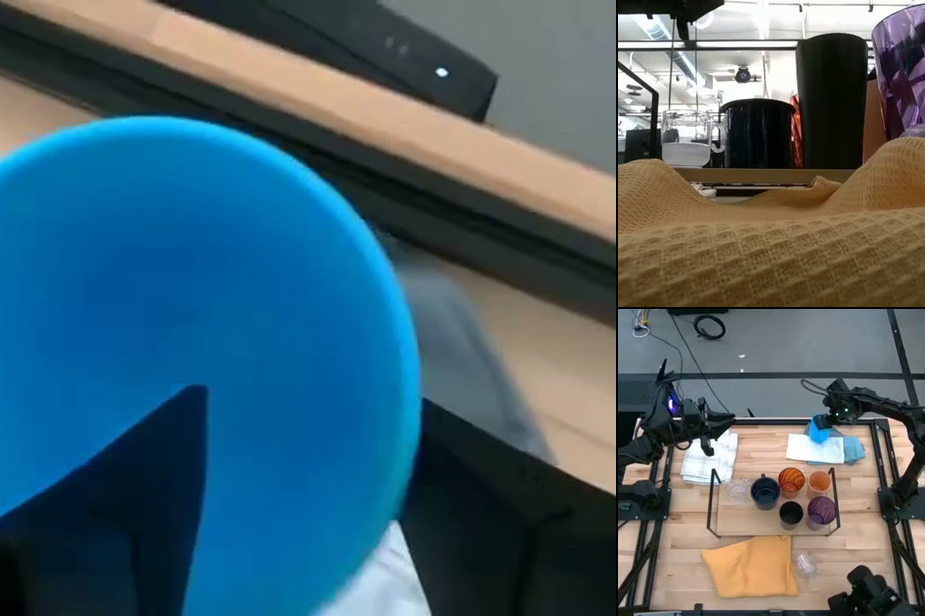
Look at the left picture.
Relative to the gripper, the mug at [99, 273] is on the left.
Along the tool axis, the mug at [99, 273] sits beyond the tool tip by 11 mm.
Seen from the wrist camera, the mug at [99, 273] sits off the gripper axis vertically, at 24 mm up.
